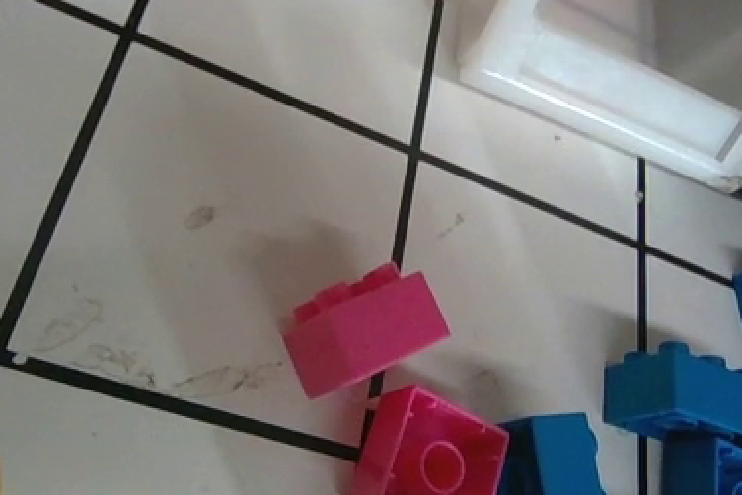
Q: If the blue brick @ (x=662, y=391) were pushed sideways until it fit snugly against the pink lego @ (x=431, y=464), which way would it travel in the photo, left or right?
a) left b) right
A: a)
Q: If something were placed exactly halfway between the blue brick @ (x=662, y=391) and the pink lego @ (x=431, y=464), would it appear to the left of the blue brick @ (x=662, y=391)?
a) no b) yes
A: b)
